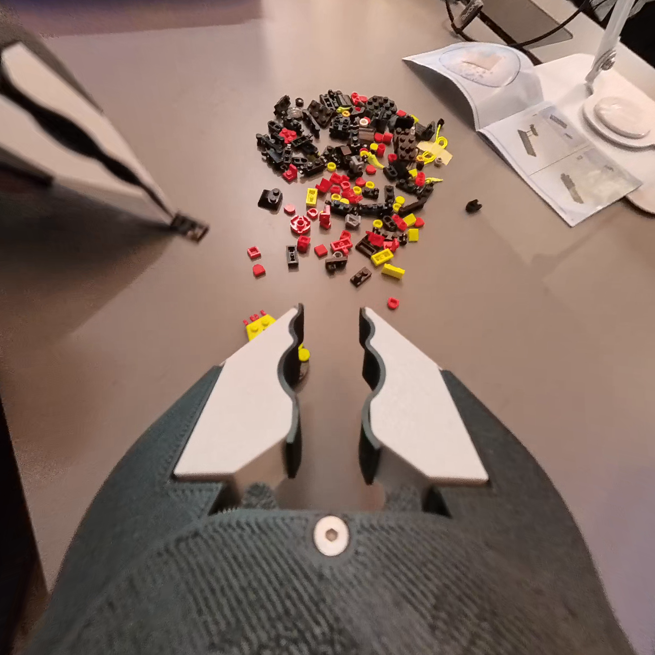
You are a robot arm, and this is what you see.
1. Point (100, 456) nearer to the lens than point (474, 277)?
yes
2. I'm trying to tell which is farther from the camera, point (511, 150) or point (476, 444).
point (511, 150)
3. Which is farther away in this picture, point (626, 392) or point (116, 93)?
point (116, 93)
4. From this vantage point, how far off is point (516, 171)? Roughly is fine.
28 centimeters
5. How far is point (626, 392) to point (116, 93)? Roughly is fine.
48 centimeters
